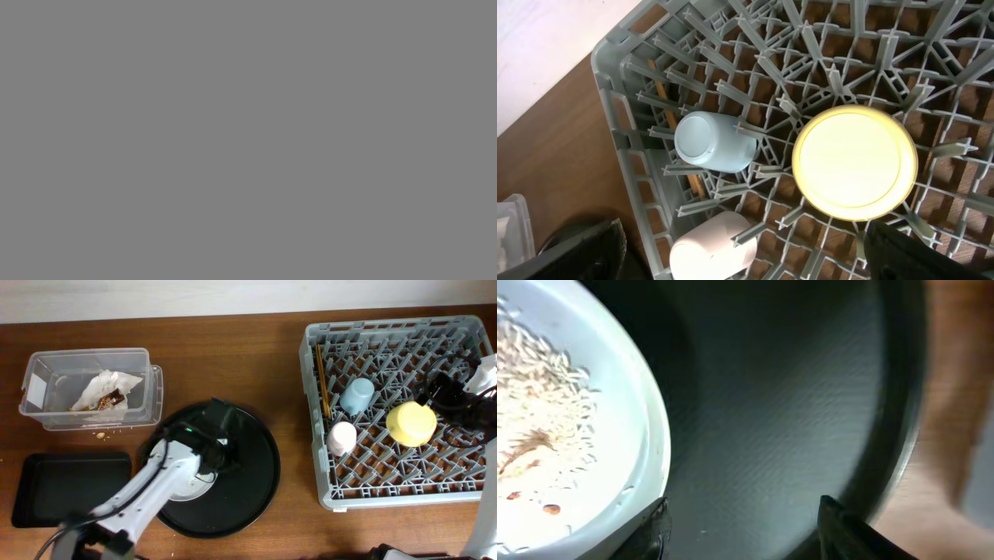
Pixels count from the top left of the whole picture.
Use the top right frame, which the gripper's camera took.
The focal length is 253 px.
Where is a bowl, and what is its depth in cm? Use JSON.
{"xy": [856, 162], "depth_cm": 21.7}
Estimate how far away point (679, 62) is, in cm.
41.0
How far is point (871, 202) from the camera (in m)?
0.209
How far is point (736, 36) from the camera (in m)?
0.381
